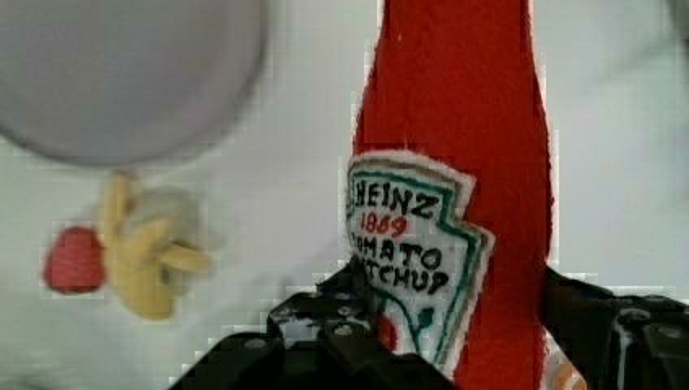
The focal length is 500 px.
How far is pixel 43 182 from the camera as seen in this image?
1.217ft

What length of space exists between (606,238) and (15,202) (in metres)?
0.43

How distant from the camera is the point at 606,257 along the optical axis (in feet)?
1.19

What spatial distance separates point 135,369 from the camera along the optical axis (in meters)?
0.35

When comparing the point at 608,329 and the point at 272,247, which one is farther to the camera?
the point at 272,247

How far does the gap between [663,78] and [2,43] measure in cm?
48.6

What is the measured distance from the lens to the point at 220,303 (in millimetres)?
355

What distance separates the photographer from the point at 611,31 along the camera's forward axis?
0.40 m

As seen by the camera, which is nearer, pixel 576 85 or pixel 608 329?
pixel 608 329

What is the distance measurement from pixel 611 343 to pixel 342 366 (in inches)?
2.67

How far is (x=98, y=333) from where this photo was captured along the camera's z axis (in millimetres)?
353

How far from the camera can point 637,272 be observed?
36.2 centimetres

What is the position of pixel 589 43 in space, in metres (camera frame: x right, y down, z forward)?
(0.188, -0.116, 0.399)

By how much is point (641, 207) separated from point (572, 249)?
0.06m

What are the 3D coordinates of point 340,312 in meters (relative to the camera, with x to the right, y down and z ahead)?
(-0.003, 0.029, 0.120)

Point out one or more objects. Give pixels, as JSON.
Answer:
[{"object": "red ketchup", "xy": [463, 122]}]

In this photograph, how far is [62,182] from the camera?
1.213ft
